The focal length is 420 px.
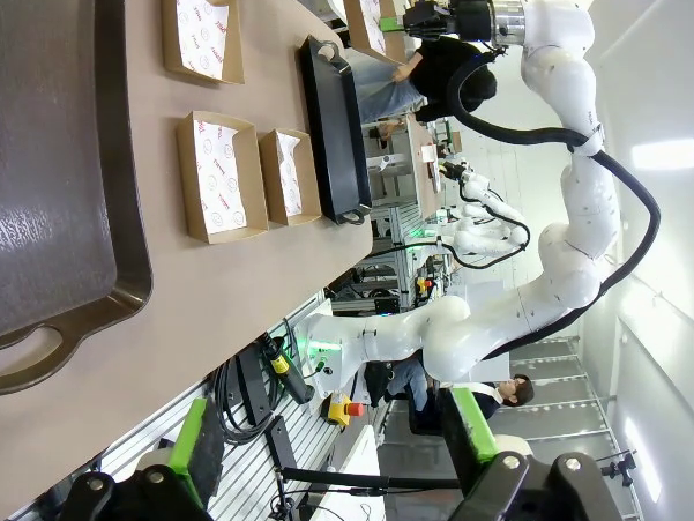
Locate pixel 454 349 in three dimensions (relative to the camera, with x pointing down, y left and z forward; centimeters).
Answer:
(19.0, -23.1, 86.3)

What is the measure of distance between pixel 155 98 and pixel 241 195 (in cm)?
18.2

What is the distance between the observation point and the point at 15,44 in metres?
0.21

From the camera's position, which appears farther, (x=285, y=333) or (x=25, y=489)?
(x=285, y=333)

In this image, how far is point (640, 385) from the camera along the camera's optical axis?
9.538 feet

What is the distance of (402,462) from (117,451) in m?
3.97

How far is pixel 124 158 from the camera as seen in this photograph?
0.32 meters

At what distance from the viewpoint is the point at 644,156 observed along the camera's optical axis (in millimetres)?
2659

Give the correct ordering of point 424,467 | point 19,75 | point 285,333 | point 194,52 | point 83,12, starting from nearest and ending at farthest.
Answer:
point 19,75
point 83,12
point 194,52
point 285,333
point 424,467

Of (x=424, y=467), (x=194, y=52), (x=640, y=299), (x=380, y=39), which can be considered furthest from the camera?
(x=424, y=467)

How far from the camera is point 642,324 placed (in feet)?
9.73

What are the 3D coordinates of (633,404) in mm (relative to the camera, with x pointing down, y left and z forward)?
(1292, -2598, 2997)

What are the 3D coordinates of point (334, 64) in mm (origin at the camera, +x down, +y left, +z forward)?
(-471, 29, 929)

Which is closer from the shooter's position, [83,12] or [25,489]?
[25,489]

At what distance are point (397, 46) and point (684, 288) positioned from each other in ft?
9.23

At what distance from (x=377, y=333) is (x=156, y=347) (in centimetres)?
67.4

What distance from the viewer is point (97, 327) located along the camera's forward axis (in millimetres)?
277

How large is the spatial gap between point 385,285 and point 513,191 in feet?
9.17

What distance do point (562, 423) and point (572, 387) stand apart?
68.3cm

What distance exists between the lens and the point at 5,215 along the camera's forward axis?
222 mm

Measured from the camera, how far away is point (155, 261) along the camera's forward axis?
0.38 meters

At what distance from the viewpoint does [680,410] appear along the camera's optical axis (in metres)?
2.13

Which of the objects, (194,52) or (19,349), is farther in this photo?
(194,52)
